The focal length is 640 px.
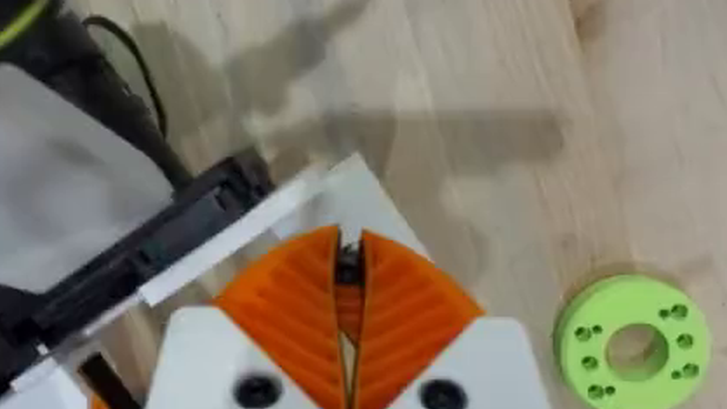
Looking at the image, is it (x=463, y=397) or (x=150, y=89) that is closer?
(x=463, y=397)

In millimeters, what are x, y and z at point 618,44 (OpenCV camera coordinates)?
(149, -94, 385)

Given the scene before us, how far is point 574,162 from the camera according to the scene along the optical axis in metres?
0.40

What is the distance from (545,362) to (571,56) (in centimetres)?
19.2

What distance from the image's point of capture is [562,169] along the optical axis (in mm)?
396

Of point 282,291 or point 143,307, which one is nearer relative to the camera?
point 282,291

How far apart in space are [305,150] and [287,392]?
0.905 feet

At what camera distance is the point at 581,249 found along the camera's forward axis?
404 millimetres

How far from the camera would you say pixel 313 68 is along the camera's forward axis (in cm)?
38.4

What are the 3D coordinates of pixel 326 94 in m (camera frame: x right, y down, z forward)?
(-0.023, -0.066, 0.386)

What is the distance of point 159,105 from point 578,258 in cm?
27.6

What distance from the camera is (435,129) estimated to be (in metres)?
0.39

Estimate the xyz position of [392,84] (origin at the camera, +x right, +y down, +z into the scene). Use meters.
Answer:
(0.017, -0.072, 0.386)

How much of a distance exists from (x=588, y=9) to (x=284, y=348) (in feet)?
1.03

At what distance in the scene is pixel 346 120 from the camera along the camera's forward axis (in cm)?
38.9

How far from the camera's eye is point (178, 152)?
0.39 metres

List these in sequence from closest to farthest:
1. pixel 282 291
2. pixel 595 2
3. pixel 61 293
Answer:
pixel 282 291, pixel 61 293, pixel 595 2

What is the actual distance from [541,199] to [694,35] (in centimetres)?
12.8

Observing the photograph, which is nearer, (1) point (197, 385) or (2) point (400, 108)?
(1) point (197, 385)

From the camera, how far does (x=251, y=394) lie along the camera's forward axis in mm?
127

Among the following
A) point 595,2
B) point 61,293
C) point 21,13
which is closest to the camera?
point 21,13

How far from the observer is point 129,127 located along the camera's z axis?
211mm

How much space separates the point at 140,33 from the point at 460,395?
329 millimetres
